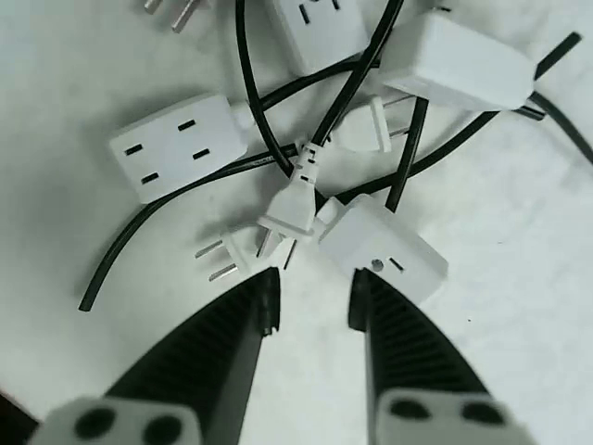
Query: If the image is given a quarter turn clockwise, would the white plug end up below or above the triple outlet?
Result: below
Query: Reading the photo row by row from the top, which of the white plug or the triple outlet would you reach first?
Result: the triple outlet
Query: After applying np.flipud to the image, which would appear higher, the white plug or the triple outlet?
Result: the white plug
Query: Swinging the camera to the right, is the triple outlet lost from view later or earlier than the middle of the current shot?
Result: earlier
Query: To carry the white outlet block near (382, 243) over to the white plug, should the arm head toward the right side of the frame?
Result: no
